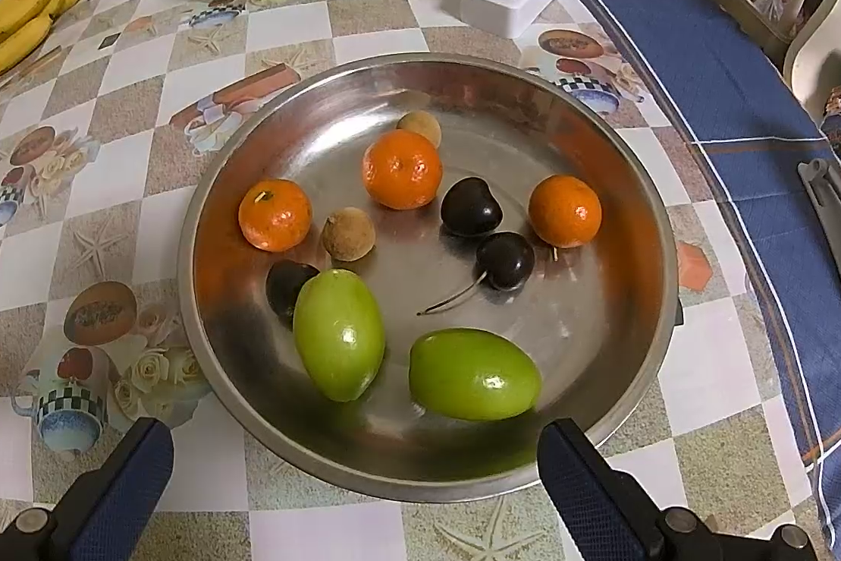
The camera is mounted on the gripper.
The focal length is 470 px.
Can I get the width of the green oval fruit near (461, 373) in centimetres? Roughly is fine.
~4 centimeters
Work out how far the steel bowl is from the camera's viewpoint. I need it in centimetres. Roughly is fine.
~20 centimeters
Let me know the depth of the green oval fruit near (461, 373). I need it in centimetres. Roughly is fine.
~17 centimeters
